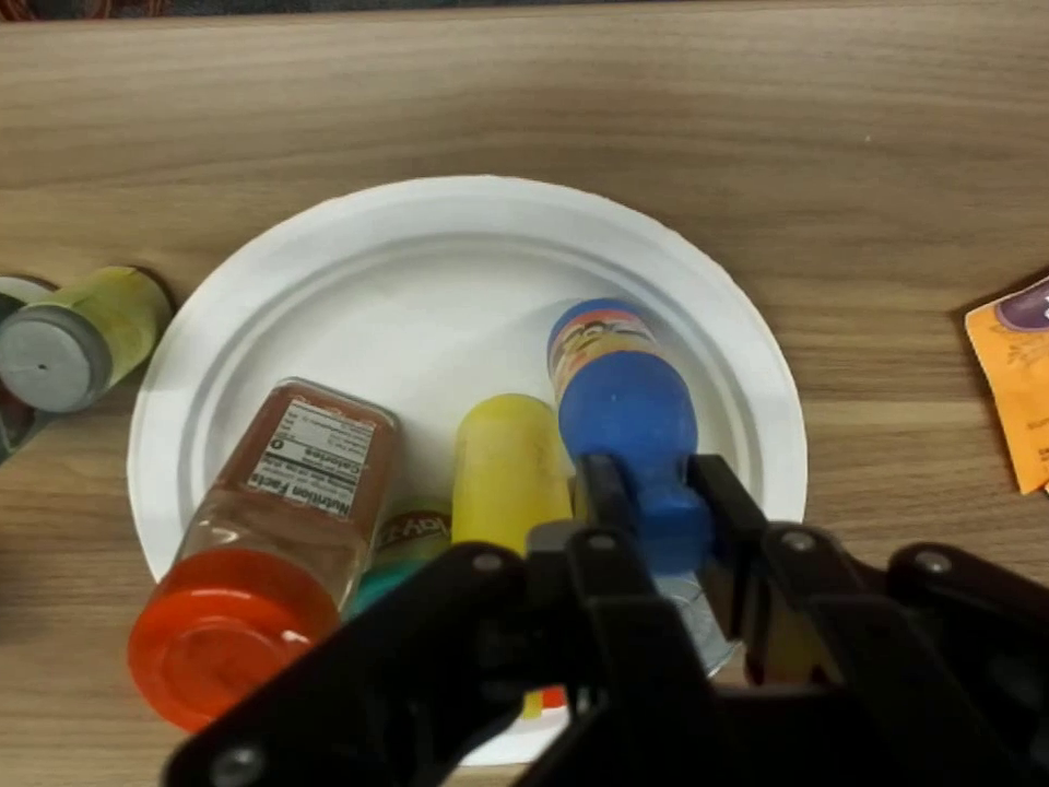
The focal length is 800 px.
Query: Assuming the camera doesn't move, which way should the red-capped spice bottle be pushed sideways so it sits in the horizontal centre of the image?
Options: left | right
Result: right
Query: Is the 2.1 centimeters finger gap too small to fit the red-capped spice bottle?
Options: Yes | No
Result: Yes
